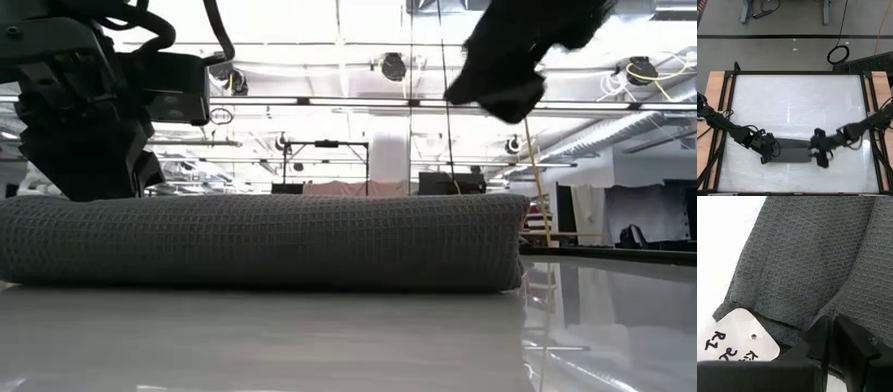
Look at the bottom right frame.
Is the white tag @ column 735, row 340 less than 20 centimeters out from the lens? yes
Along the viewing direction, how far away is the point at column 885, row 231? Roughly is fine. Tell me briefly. Depth: 11 centimeters.
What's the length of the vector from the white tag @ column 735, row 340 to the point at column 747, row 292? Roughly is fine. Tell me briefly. Straight line: 3 centimeters.
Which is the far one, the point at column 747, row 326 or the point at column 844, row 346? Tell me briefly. I'd go with the point at column 747, row 326.
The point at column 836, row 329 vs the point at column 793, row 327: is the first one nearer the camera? yes
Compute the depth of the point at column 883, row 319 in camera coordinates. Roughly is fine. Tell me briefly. It's about 10 centimeters away.
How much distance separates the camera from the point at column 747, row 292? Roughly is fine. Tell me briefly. Roughly 12 centimeters.
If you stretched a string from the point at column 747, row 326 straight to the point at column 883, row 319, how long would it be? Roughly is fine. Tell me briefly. approx 8 centimeters
